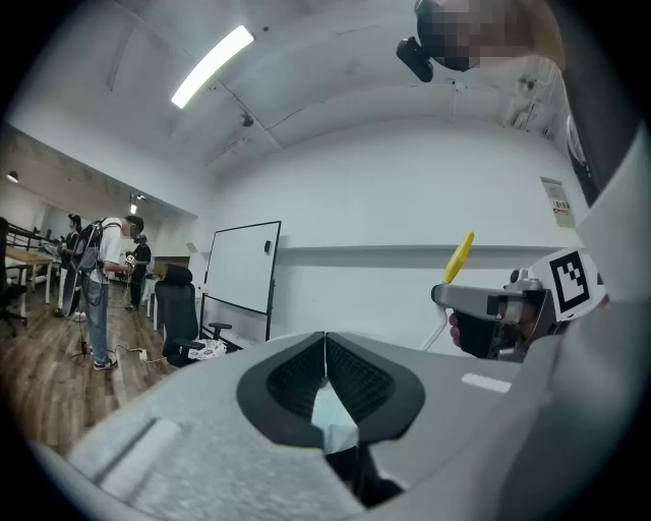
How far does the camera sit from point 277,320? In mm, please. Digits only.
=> 1745
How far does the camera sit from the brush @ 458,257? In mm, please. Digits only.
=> 159
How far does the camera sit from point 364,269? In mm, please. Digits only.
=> 1514
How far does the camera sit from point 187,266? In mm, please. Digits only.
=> 2922
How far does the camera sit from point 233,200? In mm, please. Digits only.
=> 2508
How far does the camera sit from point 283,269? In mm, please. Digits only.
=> 1884
